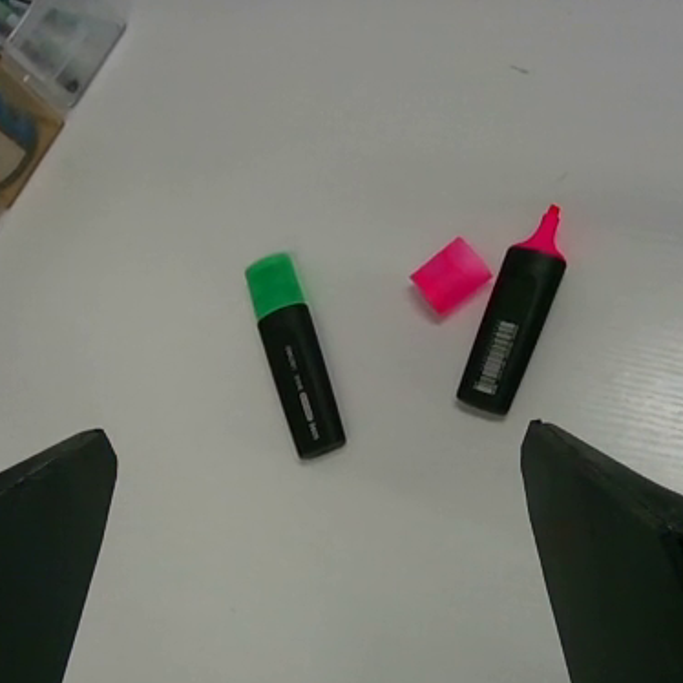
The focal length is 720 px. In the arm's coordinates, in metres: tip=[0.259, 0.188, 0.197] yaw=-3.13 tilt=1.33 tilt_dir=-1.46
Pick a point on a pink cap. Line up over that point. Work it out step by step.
Pink cap: at (453, 273)
Where the gripper would land: (480, 562)
Error right in the image ~ 0.002 m
Error up in the image ~ 0.126 m
Image right, in the arm's axes = (cos(yaw), sin(yaw)) = (cos(-3.13), sin(-3.13)) = (-1.000, -0.012)
Image up, in the arm's axes = (-sin(yaw), cos(yaw)) = (0.012, -1.000)
Move = error right * image right + error up * image up = 0.002 * (-1.000, -0.012) + 0.126 * (0.012, -1.000) = (0.000, -0.126) m
Goal = tip + move = (0.259, 0.188) + (0.000, -0.126) = (0.259, 0.062) m
Length of the move = sqrt(0.000**2 + (-0.126)**2) = 0.126 m
Lined up before moving (within 0.02 m)? 0.126 >= 0.02, so no
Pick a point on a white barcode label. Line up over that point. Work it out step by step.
White barcode label: at (506, 331)
Where the gripper would land: (480, 562)
Error right in the image ~ 0.023 m
Error up in the image ~ 0.093 m
Image right, in the arm's axes = (cos(yaw), sin(yaw)) = (cos(-3.13), sin(-3.13)) = (-1.000, -0.012)
Image up, in the arm's axes = (-sin(yaw), cos(yaw)) = (0.012, -1.000)
Move = error right * image right + error up * image up = 0.023 * (-1.000, -0.012) + 0.093 * (0.012, -1.000) = (-0.022, -0.093) m
Goal = tip + move = (0.259, 0.188) + (-0.022, -0.093) = (0.237, 0.095) m
Length of the move = sqrt((-0.022)**2 + (-0.093)**2) = 0.096 m
Lined up before moving (within 0.02 m)? 0.096 >= 0.02, so no
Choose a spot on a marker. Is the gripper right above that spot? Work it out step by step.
Marker: at (530, 276)
Where the gripper would land: (480, 562)
Error right in the image ~ 0.036 m
Error up in the image ~ 0.115 m
Image right, in the arm's axes = (cos(yaw), sin(yaw)) = (cos(-3.13), sin(-3.13)) = (-1.000, -0.012)
Image up, in the arm's axes = (-sin(yaw), cos(yaw)) = (0.012, -1.000)
Move = error right * image right + error up * image up = 0.036 * (-1.000, -0.012) + 0.115 * (0.012, -1.000) = (-0.035, -0.115) m
Goal = tip + move = (0.259, 0.188) + (-0.035, -0.115) = (0.224, 0.073) m
Length of the move = sqrt((-0.035)**2 + (-0.115)**2) = 0.120 m
Lined up (within 0.02 m)? 0.120 >= 0.02, so no
